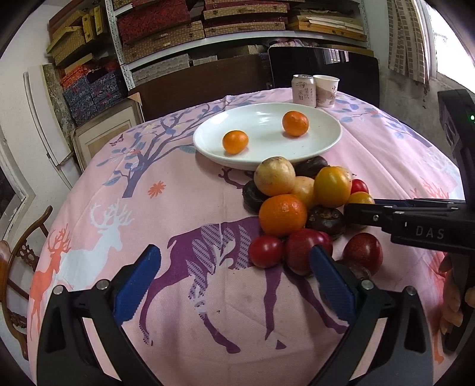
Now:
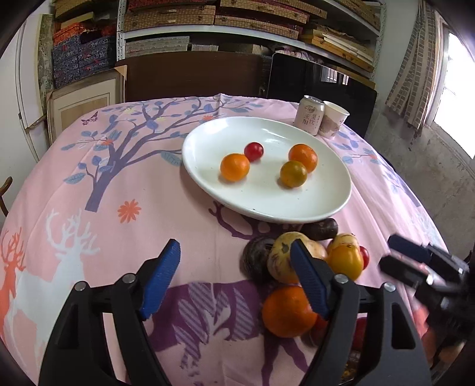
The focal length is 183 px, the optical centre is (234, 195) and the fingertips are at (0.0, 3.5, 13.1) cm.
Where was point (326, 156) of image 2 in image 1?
[319, 117]
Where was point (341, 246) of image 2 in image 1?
[323, 171]
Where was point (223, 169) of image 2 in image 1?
[224, 145]
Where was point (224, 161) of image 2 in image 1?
[224, 139]
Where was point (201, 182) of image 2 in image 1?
[209, 154]
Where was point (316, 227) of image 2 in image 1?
[305, 165]
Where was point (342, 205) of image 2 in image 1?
[331, 145]
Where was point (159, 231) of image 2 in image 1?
[180, 196]
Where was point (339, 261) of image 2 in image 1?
[323, 183]
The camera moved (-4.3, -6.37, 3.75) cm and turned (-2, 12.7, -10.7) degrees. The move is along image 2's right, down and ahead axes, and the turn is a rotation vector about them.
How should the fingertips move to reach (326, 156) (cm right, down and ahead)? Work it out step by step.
Same point in image 1: (319, 117)
Lens distortion: too large to triangulate
Depth ≈ 29.8 cm
Right of the camera ≈ 16.6 cm
Down from the camera ≈ -7.2 cm
Offset = (right, down, depth) - fingertips = (16.6, -7.2, 29.8) - (0.0, 3.5, 13.1) = (16.6, -10.7, 16.7) cm
Between the fingers? no
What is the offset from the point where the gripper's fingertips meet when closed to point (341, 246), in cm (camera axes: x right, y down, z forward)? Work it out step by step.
Same point in image 1: (323, 171)
Lens distortion: too large to triangulate
Depth ≈ 13.8 cm
Right of the camera ≈ 9.5 cm
Down from the camera ≈ 4.5 cm
Offset = (right, down, depth) - fingertips = (9.5, 4.5, 13.8) - (0.0, 3.5, 13.1) = (9.5, 1.0, 0.7) cm
Between the fingers? no
